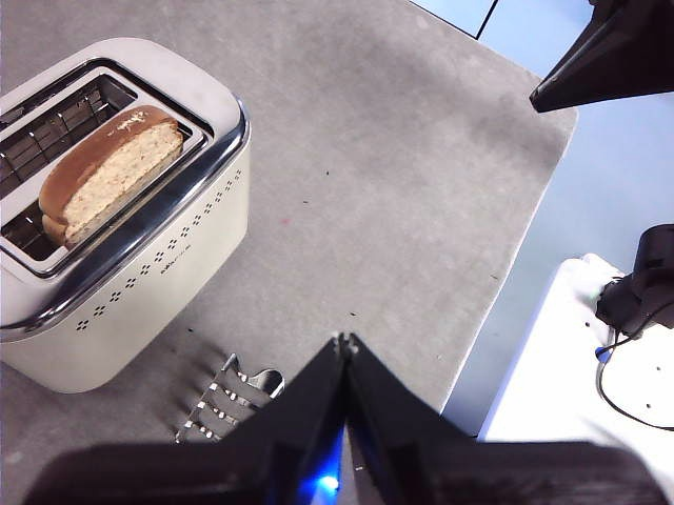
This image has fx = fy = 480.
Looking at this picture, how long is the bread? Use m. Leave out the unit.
0.10
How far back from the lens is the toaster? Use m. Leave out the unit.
0.31
